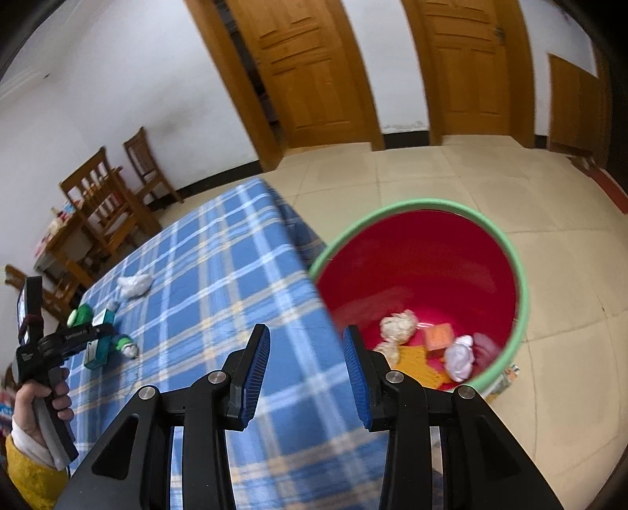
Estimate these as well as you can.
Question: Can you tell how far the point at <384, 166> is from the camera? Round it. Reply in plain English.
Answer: The camera is 1.4 m from the point at <384, 166>.

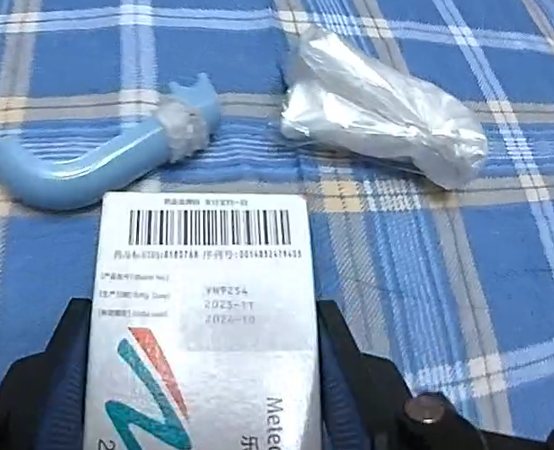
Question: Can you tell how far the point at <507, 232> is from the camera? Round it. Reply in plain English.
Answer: The camera is 0.2 m from the point at <507, 232>.

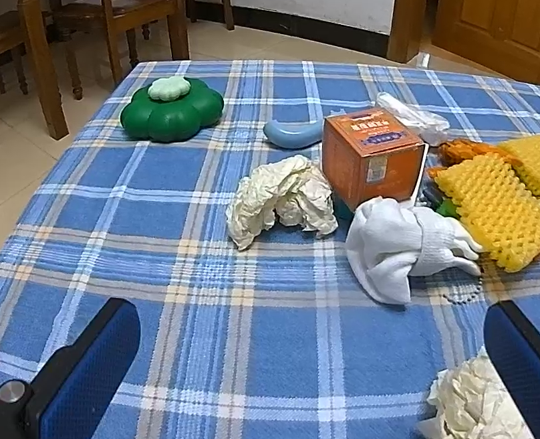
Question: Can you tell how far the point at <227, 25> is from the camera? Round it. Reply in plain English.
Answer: The camera is 2.3 m from the point at <227, 25>.

